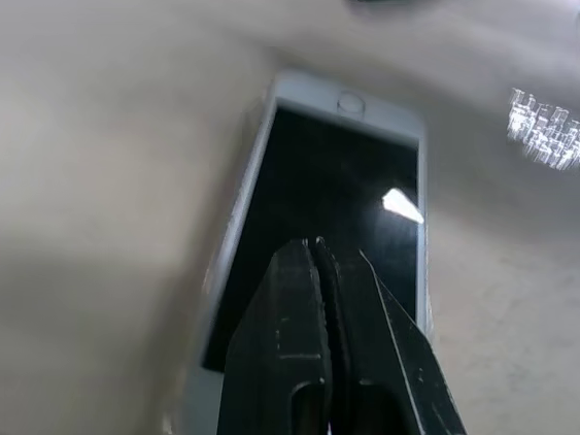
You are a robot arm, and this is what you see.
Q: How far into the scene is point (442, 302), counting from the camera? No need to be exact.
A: 0.12 meters
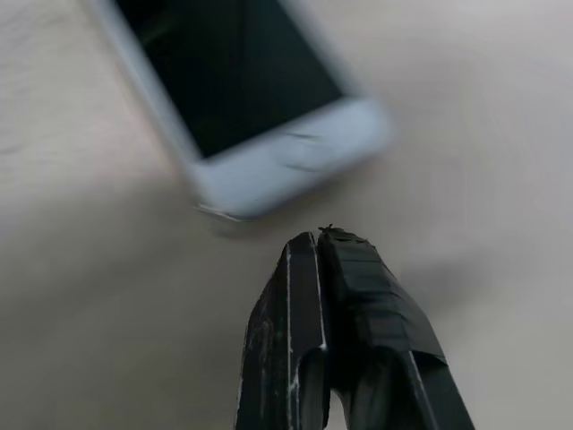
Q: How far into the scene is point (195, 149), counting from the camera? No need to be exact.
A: 0.09 meters
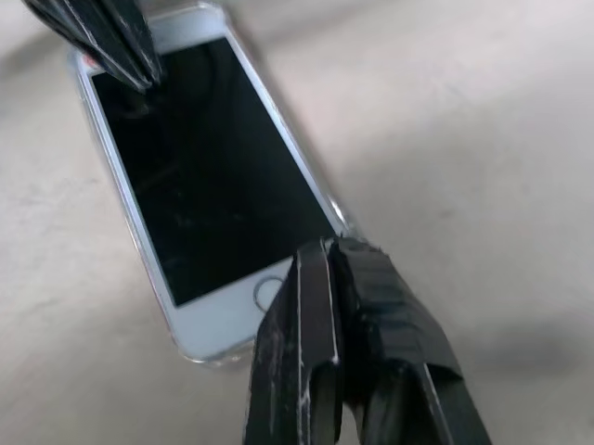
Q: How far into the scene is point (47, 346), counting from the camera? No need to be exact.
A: 0.10 meters
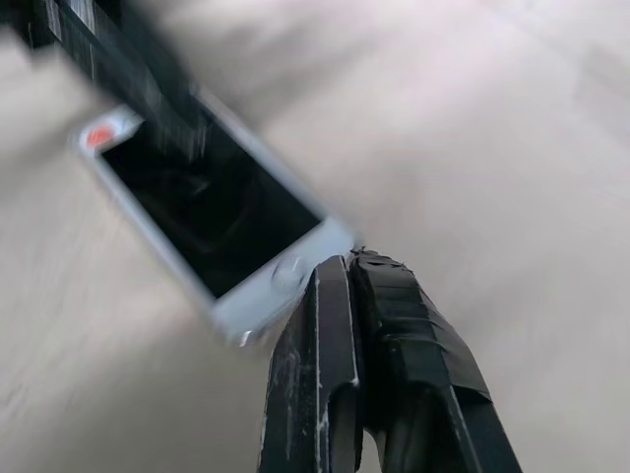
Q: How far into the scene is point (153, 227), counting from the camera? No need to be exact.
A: 0.14 meters
